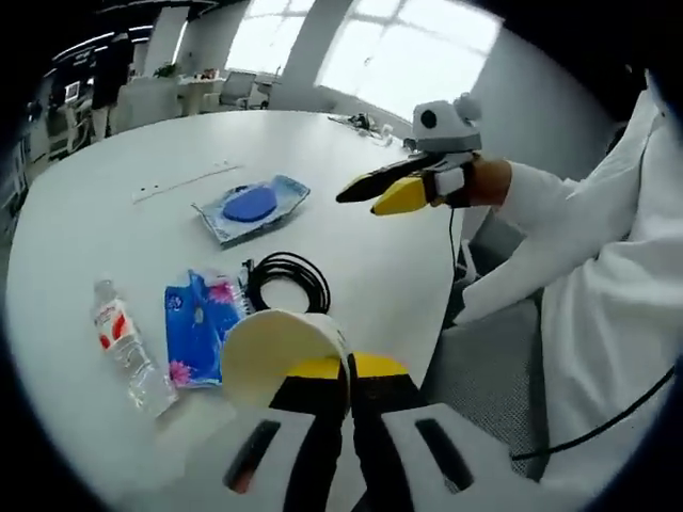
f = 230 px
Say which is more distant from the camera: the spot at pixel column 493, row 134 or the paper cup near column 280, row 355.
the spot at pixel column 493, row 134
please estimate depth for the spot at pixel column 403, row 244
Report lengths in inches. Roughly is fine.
Roughly 19 inches.
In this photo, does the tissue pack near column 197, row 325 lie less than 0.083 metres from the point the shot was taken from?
no
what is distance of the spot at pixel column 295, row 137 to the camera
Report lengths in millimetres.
Estimated at 784 millimetres.
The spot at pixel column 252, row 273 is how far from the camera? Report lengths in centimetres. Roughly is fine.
It's roughly 27 centimetres from the lens.
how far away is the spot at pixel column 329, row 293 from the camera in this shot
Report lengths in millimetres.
296 millimetres, roughly.
